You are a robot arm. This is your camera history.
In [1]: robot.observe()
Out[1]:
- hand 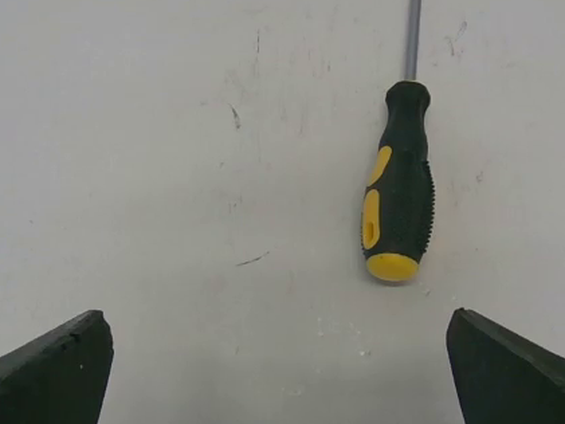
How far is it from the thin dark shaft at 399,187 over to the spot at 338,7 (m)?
0.115 m.
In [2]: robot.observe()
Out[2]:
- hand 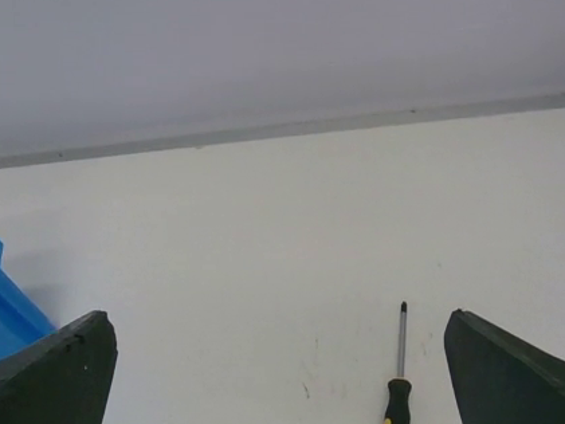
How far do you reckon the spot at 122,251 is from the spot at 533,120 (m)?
0.439 m.
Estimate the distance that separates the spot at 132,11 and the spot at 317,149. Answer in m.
0.222 m.
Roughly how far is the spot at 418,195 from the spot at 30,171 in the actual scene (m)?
0.430 m.
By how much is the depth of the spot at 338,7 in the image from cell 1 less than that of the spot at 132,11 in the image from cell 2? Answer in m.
0.261 m.
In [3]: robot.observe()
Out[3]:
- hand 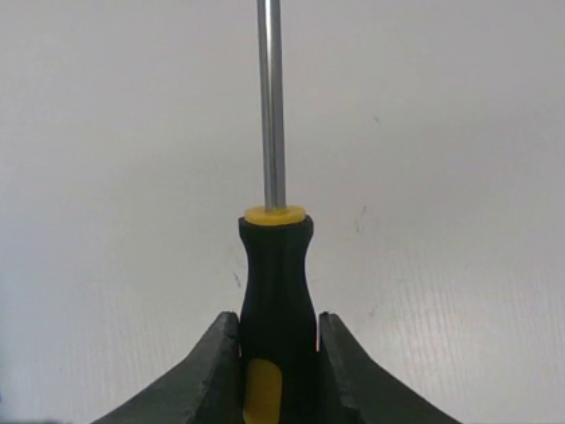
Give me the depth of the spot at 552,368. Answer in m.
0.414 m.
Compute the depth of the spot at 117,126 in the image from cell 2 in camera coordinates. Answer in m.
0.654 m.
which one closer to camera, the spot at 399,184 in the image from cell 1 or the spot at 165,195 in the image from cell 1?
The spot at 399,184 in the image from cell 1.
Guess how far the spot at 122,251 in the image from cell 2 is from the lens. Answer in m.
0.571 m.
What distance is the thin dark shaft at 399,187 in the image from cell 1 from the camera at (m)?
0.210 m.
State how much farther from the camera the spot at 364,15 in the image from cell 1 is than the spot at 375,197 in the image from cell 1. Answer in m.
0.066 m.
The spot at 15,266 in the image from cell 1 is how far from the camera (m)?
0.239 m.
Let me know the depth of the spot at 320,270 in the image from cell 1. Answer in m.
0.224 m.
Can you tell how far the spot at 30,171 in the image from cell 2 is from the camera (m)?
0.662 m.
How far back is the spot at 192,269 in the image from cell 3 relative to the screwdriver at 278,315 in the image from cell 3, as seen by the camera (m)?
0.325 m.
